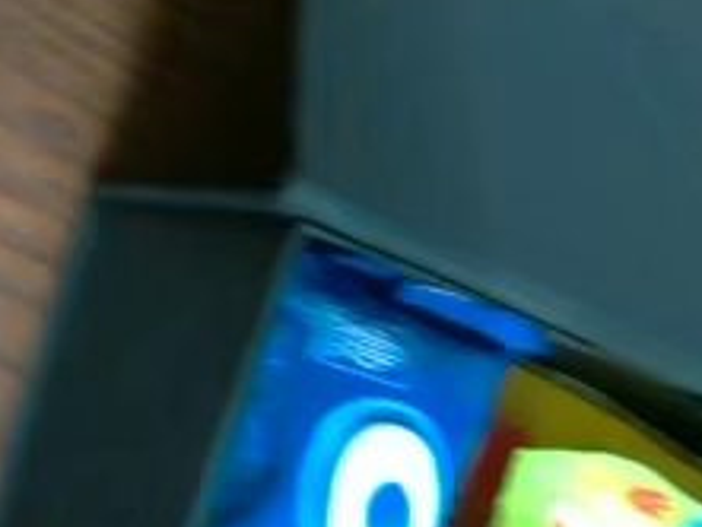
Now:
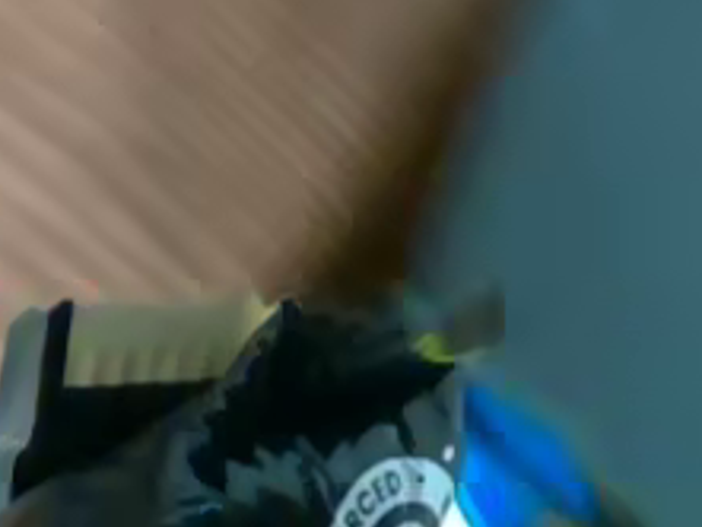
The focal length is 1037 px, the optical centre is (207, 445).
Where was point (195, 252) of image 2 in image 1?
out of view
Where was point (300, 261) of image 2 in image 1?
[92, 117]
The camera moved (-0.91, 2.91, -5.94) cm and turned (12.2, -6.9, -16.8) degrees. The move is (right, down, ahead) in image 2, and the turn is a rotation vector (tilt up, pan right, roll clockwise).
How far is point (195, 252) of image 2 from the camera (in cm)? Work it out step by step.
Same point in image 1: out of view, so can't triangulate
Estimated depth ≈ 28.1 cm
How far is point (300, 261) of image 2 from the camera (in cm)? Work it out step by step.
Same point in image 1: (92, 117)
Lens distortion: small
With the camera's turn undone = (92, 117) rotated by (-12.2, 6.9, 16.8) degrees = (282, 345)
Disparity in y = 345 − 261 = 84 px
Pixels from centre = 345 − 445 = -100 px
Depth = (focal length × move down − pixels from centre × move ahead) ÷ disparity = (1037 × 2.91 − (-100) × (-5.94)) ÷ 84 = (3017.67 − 594) ÷ 84 = 2423.67 ÷ 84 = 28.9 cm
